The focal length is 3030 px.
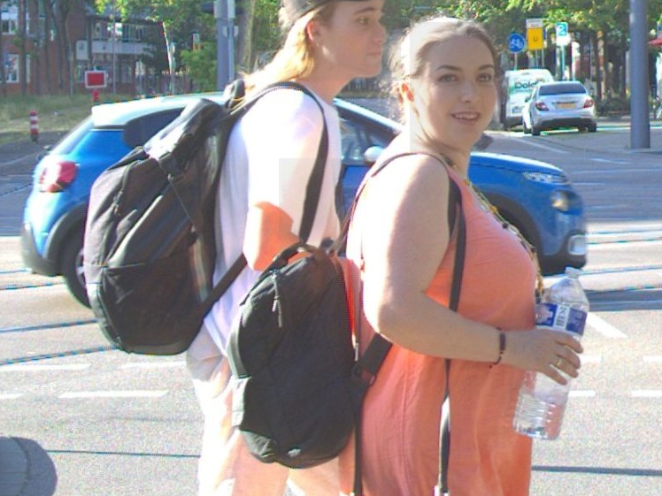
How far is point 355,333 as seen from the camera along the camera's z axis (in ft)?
17.6

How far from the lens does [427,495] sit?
209 inches

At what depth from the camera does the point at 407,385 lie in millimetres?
5247

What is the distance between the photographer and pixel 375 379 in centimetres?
535

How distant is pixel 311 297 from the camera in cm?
551

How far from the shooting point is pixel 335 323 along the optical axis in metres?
5.44

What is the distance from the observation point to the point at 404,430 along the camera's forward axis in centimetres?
535

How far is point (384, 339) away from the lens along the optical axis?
206 inches

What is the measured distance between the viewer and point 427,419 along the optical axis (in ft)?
17.6
